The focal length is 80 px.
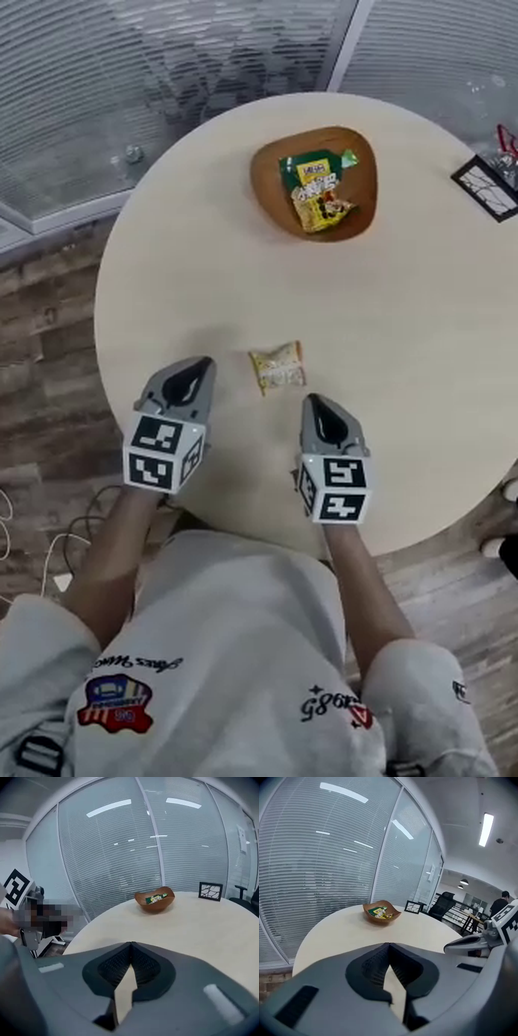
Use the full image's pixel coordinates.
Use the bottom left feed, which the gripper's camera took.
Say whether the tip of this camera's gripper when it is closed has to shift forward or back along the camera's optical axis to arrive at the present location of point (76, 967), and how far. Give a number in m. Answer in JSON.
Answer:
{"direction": "back", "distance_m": 0.064}

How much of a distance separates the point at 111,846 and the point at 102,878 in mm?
349

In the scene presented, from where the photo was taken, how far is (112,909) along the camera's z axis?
56.8 centimetres

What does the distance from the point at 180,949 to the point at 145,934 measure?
0.13m

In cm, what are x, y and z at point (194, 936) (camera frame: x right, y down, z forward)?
(22.5, 10.5, 20.5)

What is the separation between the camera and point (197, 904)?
35.1 centimetres

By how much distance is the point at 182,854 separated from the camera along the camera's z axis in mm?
568

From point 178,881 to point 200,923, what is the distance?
613 mm

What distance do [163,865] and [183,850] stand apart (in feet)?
0.90

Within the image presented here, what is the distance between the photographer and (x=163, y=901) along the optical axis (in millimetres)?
319

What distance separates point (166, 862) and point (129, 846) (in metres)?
0.40

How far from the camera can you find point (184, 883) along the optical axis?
0.70 m

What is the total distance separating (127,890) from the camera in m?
0.83

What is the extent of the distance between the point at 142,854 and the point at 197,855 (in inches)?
23.94

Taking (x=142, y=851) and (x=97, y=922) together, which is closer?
(x=97, y=922)

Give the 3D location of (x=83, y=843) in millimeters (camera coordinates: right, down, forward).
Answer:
(-513, -684, 628)

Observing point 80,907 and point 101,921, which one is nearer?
point 101,921

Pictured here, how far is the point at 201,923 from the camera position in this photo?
9.17 inches

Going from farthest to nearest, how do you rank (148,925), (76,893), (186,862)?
(76,893)
(186,862)
(148,925)

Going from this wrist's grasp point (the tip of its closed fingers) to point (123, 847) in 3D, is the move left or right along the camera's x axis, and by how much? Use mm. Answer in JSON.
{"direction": "left", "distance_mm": 68}

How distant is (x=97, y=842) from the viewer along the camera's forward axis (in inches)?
24.51

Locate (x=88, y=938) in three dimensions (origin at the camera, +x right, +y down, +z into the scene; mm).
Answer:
(-199, 153, 335)

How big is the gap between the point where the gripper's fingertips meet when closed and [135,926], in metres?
0.24

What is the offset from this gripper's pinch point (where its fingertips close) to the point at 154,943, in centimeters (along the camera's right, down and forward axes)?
(8.4, 7.4, 13.1)

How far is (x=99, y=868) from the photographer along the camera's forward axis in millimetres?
749

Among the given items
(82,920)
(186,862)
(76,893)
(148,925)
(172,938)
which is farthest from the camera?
(82,920)

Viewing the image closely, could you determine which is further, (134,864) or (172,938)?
(134,864)
